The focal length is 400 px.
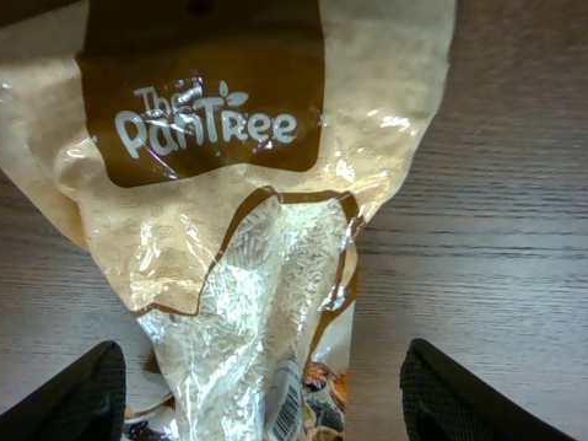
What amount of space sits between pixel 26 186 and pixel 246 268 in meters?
0.07

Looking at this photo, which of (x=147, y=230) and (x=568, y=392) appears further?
(x=568, y=392)

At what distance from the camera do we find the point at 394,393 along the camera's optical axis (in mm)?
214

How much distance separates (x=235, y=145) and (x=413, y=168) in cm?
7.4

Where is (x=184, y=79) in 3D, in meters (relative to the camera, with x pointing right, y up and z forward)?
(-0.030, 0.039, 0.108)

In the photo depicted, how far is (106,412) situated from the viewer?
77mm

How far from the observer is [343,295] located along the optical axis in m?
0.16

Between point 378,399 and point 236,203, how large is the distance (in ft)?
0.49

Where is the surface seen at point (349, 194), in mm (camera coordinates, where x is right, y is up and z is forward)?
(19, 9, 137)

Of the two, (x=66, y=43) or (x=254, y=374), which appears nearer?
(x=66, y=43)

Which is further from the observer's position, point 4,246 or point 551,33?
point 4,246

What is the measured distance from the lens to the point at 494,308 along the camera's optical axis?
0.19 m

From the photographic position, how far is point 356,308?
18.6cm

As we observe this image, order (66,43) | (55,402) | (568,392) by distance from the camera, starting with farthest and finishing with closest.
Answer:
1. (568,392)
2. (66,43)
3. (55,402)

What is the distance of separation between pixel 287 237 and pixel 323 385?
64 millimetres

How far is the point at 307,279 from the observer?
0.15 m

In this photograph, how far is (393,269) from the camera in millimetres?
177

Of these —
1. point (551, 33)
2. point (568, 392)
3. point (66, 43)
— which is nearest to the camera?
point (66, 43)

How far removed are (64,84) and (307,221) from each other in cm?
8.4

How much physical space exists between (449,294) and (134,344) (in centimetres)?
15.2

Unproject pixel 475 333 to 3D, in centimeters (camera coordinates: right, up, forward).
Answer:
(8.8, -5.5, 19.5)

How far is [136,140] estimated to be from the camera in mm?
111

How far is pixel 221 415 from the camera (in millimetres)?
151
